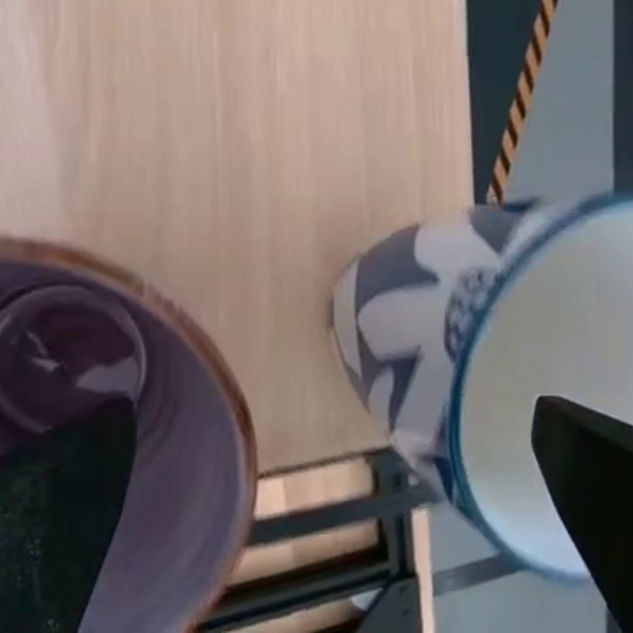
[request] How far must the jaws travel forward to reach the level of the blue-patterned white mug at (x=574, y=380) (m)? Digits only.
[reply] 0.015
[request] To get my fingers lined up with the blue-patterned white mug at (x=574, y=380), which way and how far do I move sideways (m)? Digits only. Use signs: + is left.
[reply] -0.051
